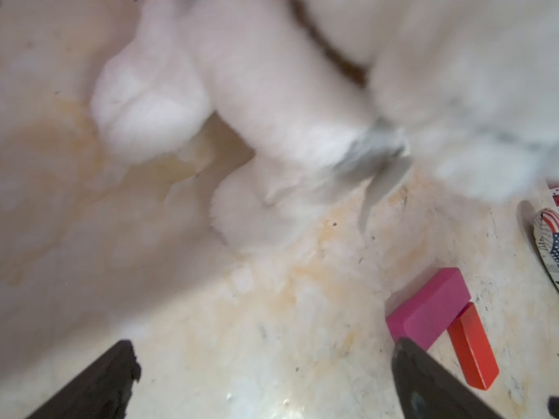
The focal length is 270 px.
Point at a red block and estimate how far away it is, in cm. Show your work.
Position in the image: (479, 367)
Edge pixels: (456, 354), (488, 342)
Apparent size = sqrt((488 - 456)^2 + (354 - 342)^2) = 34 px
Actual size ≈ 3.0 cm
Depth = focal length * actual size / apparent size = 270 * 3.0 / 34 = 23.8 cm
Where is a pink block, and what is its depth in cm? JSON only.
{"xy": [426, 314], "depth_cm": 20.6}
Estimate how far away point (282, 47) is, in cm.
7.5
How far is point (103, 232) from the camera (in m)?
0.14
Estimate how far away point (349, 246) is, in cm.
20.6
